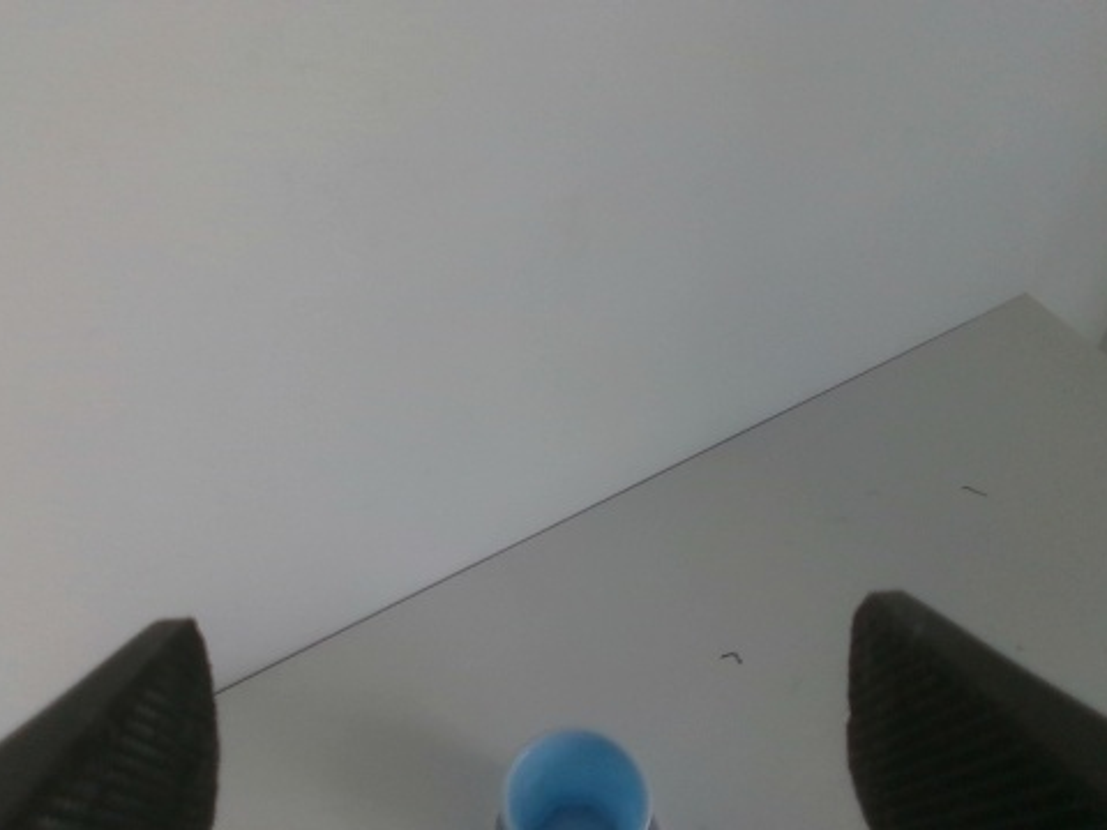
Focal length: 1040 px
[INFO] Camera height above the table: 58.5 cm
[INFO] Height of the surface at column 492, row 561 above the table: 0.0 cm
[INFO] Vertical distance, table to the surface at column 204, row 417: 23.7 cm
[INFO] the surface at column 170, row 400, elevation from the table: 25.6 cm
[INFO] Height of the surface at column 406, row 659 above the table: 0.0 cm
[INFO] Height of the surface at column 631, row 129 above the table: 30.2 cm
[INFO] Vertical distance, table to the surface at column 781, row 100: 28.4 cm
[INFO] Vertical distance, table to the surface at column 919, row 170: 19.3 cm
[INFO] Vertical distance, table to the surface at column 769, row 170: 24.2 cm
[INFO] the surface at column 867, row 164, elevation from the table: 21.6 cm
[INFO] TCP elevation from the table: 47.5 cm
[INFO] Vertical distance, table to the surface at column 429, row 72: 36.6 cm
